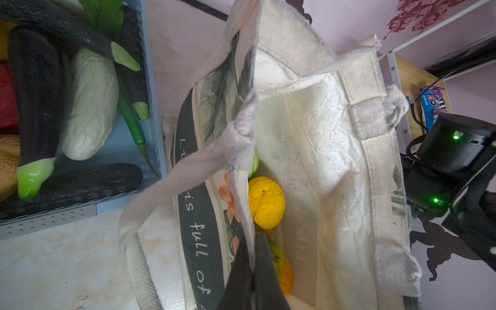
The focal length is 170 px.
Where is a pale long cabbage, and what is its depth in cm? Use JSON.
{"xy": [93, 105], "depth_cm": 20.9}
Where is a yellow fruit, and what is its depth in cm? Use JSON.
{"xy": [266, 195], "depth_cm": 24.9}
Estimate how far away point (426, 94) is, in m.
0.355
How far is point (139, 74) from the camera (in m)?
0.253
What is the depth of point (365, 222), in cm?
19.7
